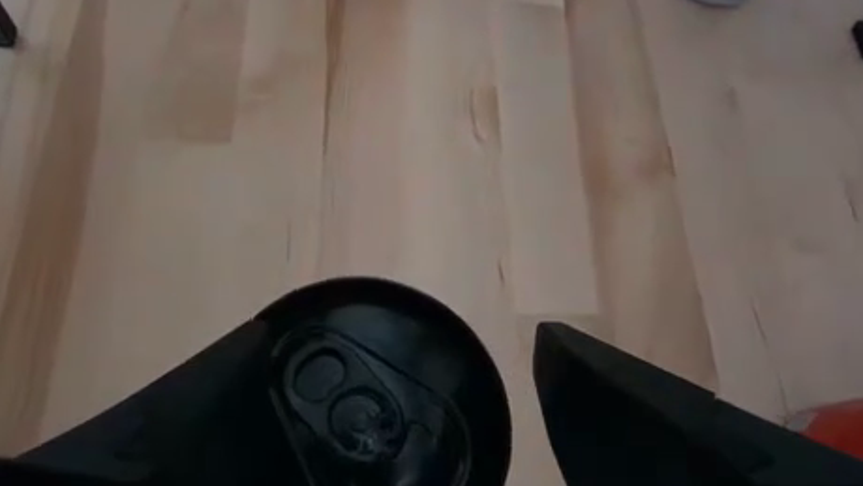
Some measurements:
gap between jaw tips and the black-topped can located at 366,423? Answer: Estimated at 1.5cm.
